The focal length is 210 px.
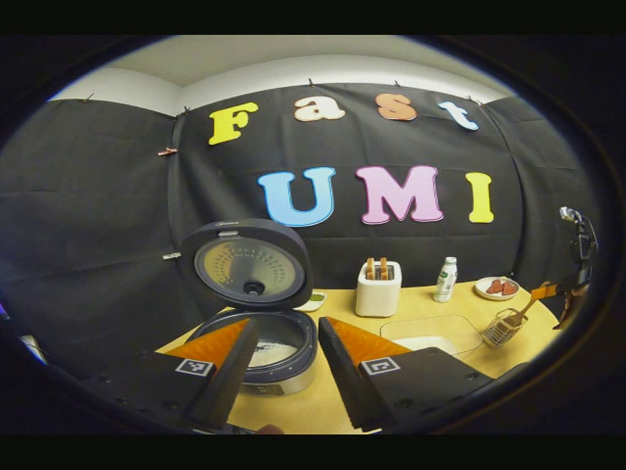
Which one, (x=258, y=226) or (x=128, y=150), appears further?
(x=128, y=150)

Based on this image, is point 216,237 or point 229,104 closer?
point 216,237

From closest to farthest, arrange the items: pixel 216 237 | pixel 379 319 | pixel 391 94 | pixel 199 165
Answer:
pixel 216 237
pixel 379 319
pixel 391 94
pixel 199 165

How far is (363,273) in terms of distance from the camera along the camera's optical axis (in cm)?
64.5

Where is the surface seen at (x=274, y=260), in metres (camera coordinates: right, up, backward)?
(-0.066, -0.051, -0.354)

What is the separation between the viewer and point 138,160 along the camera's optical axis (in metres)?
0.698

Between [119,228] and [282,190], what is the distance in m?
0.792

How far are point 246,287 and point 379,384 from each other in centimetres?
37.7

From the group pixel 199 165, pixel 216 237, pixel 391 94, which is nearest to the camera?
pixel 216 237

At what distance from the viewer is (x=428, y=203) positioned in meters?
0.754

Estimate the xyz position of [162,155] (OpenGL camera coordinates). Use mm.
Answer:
(-792, 495, -822)

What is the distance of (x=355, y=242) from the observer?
33.68 inches

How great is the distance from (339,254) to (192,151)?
932 mm

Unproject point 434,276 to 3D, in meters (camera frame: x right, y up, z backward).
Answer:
(0.538, -0.200, -0.785)

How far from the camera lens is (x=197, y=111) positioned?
0.834 m

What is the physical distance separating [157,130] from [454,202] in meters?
1.501

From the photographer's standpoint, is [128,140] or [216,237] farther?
[128,140]

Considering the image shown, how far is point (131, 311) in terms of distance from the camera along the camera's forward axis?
0.645 meters

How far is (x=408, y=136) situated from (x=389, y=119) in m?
0.118

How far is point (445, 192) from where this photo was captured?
2.340 feet

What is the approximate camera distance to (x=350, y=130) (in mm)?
786

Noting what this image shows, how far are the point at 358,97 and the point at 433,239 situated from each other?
779mm

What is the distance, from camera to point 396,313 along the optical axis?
58.9 centimetres
